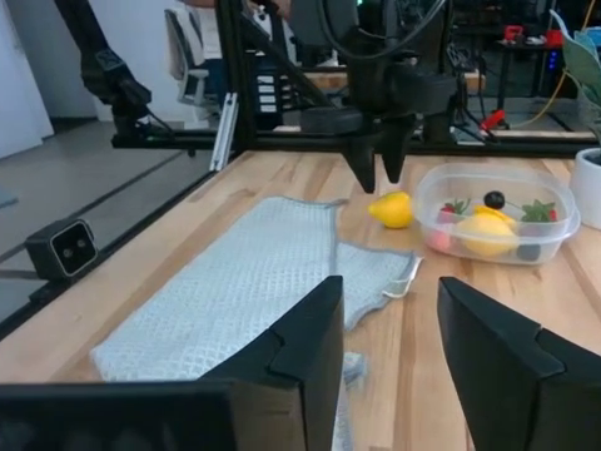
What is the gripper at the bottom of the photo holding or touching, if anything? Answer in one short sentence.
The gripper's fingers are open and do not appear to be holding anything.
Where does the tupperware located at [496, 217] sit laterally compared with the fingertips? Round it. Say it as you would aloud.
Twelve centimetres right.
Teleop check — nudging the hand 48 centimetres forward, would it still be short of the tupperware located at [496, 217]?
No.
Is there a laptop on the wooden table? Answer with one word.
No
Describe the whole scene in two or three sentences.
A wooden table holds a light grey-blue textured cloth, a yellow object that looks like a lemon, and a clear plastic container of colourful fruit-like items. A black robotic arm with a gripper reaches in from the far side, and dark gripper fingers show at the bottom of the view. Behind the table is a workspace with an office chair and assorted equipment.
